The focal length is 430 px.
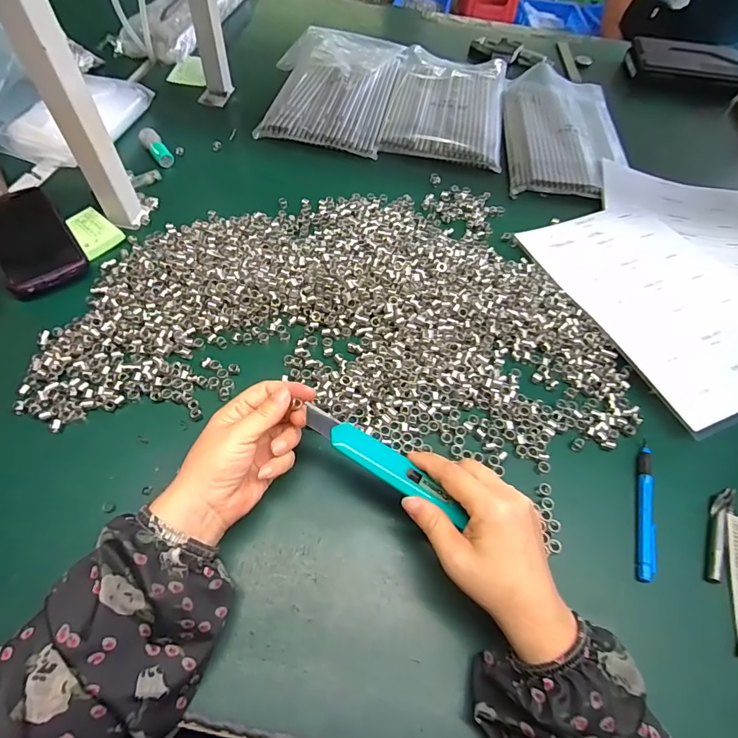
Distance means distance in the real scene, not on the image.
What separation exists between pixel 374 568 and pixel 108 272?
1.376 feet

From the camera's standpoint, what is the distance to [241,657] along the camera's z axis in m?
0.303

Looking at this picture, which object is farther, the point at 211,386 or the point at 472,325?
the point at 472,325

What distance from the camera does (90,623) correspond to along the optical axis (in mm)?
252

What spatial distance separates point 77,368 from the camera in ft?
1.353

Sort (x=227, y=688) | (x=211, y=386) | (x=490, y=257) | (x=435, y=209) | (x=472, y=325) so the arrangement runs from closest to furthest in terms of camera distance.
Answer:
(x=227, y=688) < (x=211, y=386) < (x=472, y=325) < (x=490, y=257) < (x=435, y=209)

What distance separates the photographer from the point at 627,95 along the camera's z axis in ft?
2.905

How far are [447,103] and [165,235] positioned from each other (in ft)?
1.667

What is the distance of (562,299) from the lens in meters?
0.491

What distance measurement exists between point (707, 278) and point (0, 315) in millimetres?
794

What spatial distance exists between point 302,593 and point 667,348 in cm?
43.6

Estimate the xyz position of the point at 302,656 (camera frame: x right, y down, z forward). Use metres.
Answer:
(-0.046, 0.202, 0.304)

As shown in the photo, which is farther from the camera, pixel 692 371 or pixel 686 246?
pixel 686 246

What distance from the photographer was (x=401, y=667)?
12.04 inches

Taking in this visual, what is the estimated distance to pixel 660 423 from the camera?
16.51 inches

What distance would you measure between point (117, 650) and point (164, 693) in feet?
0.132

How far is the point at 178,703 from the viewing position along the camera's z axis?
279mm

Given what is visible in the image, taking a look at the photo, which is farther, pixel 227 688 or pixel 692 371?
pixel 692 371

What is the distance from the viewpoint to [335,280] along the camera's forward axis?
466 mm

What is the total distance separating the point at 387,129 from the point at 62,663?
28.02 inches

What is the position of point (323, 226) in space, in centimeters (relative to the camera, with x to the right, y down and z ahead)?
(-5.7, -18.0, 54.7)

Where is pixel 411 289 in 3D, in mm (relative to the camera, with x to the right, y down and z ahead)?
(46, -86, 470)

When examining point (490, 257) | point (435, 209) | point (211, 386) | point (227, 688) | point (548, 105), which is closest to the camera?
point (227, 688)
